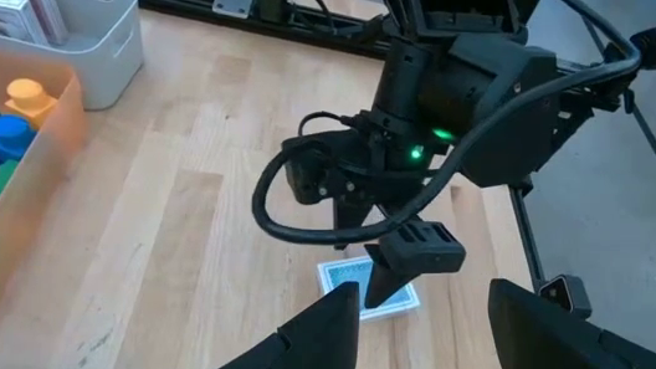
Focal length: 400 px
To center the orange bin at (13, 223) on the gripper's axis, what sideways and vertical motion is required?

left by 0.318 meters and down by 0.057 meters

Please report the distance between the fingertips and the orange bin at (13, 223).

0.386 meters

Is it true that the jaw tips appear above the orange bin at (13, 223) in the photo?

no

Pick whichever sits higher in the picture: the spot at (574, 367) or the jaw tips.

the jaw tips

